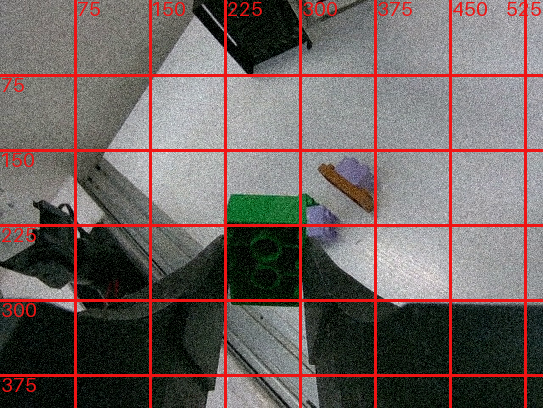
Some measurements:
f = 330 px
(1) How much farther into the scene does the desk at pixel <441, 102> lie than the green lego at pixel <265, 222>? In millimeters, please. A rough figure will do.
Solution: 216 millimetres
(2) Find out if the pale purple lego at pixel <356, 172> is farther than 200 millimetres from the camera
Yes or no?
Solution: yes
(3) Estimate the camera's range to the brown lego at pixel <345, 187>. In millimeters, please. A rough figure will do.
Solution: 330 millimetres
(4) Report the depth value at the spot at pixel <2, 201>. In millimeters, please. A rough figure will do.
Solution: 359 millimetres
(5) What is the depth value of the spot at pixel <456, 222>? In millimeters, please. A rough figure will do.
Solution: 296 millimetres
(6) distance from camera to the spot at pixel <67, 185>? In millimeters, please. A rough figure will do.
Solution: 687 millimetres
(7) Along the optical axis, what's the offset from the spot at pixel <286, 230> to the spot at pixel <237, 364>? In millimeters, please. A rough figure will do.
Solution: 218 millimetres
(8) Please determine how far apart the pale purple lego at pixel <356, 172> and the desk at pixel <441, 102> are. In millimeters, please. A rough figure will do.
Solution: 119 millimetres
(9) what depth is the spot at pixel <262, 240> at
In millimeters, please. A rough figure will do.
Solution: 141 millimetres
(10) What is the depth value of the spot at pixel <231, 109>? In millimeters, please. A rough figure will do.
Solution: 512 millimetres
